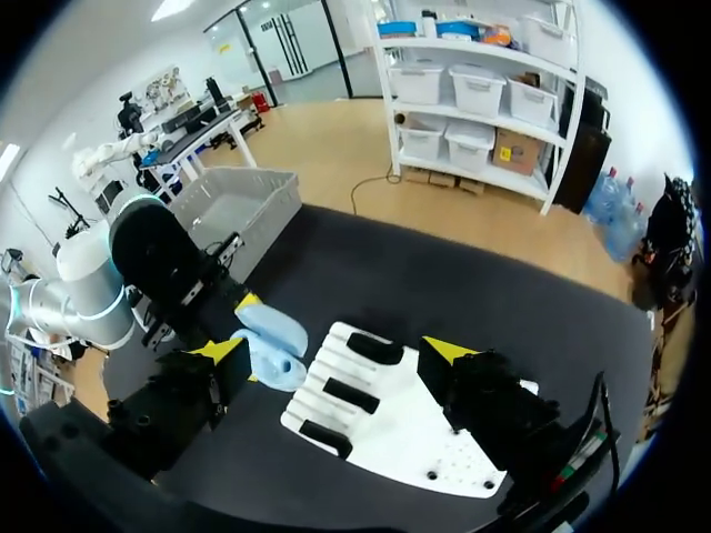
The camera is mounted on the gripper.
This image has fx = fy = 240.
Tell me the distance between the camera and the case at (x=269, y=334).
Somewhere near 6.1 inches.
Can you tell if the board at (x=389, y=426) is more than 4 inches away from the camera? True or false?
True
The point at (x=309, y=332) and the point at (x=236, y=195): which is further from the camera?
It would be the point at (x=236, y=195).
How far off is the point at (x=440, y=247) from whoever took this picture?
Estimated at 13.6 inches.
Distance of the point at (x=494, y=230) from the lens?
It's about 47.3 inches away.
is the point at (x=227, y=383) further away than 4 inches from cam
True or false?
False
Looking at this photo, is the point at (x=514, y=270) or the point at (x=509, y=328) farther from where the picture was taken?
The point at (x=514, y=270) is the farther one.
